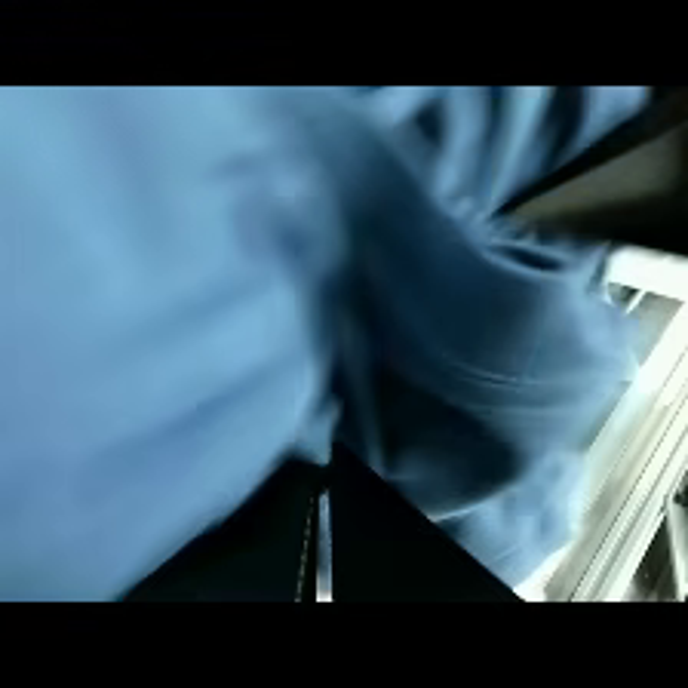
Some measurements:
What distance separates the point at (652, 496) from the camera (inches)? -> 19.6 inches
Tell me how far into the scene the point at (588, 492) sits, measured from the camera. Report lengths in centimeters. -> 44.5 centimeters
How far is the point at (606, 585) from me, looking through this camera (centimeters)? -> 46.7 centimeters
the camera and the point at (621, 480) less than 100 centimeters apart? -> yep
